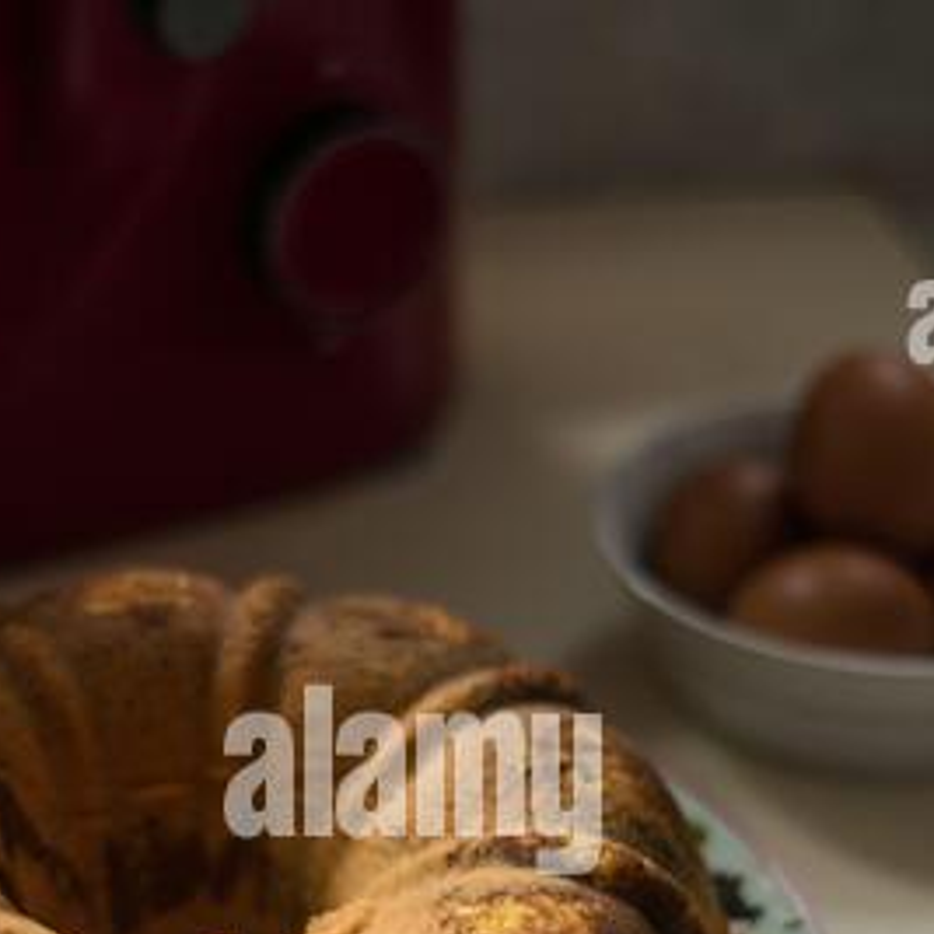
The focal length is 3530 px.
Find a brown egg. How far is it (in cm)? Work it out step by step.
Position in the image: (718, 529)
Endpoints: (673, 585), (771, 463)
Apparent span = sqrt((771 - 673)^2 + (585 - 463)^2) = 156 px
Physical span: about 5.0 cm
Distance = focal length * physical span / apparent span = 3530 * 5.0 / 156 = 113.1 cm
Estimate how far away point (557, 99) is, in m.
1.44
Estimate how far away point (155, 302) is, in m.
1.14
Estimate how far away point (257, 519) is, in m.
1.22
